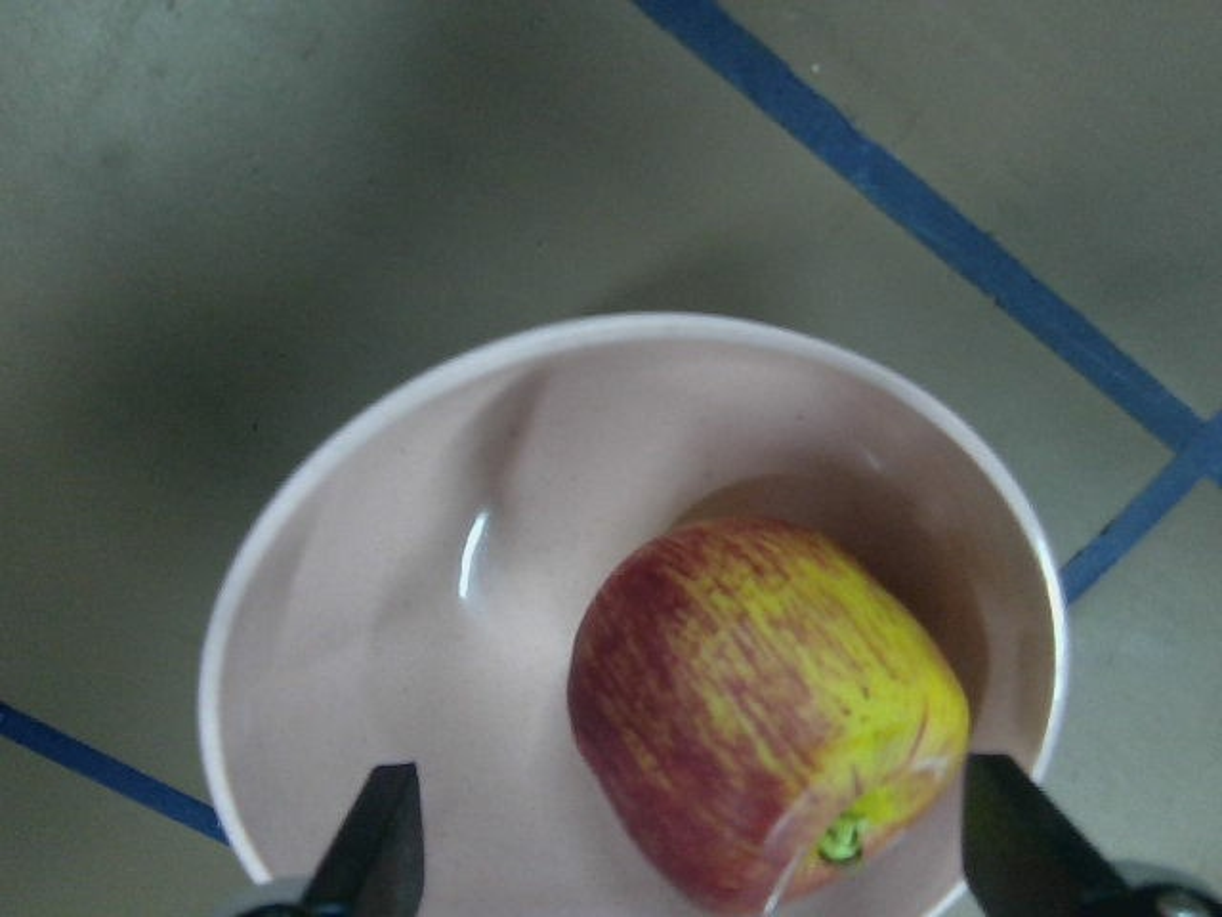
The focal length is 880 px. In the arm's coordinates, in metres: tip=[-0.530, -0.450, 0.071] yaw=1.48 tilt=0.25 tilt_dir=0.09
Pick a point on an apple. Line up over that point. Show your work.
Apple: at (764, 707)
Spot straight below the gripper: (684, 778)
Error right in the picture ≈ 0.014 m
Error up in the picture ≈ 0.016 m
Picture right, in the arm's axes = (cos(yaw), sin(yaw)) = (cos(1.48), sin(1.48)) = (0.091, 0.996)
Picture up, in the arm's axes = (-sin(yaw), cos(yaw)) = (-0.996, 0.091)
Move = error right × picture right + error up × picture up = 0.014 × (0.091, 0.996) + 0.016 × (-0.996, 0.091) = (-0.015, 0.015) m
Target = tip + move = (-0.530, -0.450) + (-0.015, 0.015) = (-0.545, -0.435) m
Distance to move = √((-0.015)² + 0.015²) = 0.021 m
Lined up to begin with (within 0.02 m)? 0.021 ≥ 0.02, so no
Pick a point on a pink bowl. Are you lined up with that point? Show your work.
Pink bowl: at (380, 631)
Spot straight below the gripper: (684, 778)
Error right in the picture ≈ -0.063 m
Error up in the picture ≈ 0.006 m
Picture right, in the arm's axes = (cos(yaw), sin(yaw)) = (cos(1.48), sin(1.48)) = (0.091, 0.996)
Picture up, in the arm's axes = (-sin(yaw), cos(yaw)) = (-0.996, 0.091)
Move = error right × picture right + error up × picture up = -0.063 × (0.091, 0.996) + 0.006 × (-0.996, 0.091) = (-0.012, -0.062) m
Target = tip + move = (-0.530, -0.450) + (-0.012, -0.062) = (-0.542, -0.512) m
Distance to move = √((-0.012)² + (-0.062)²) = 0.063 m
Lined up (within 0.02 m)? 0.063 ≥ 0.02, so no
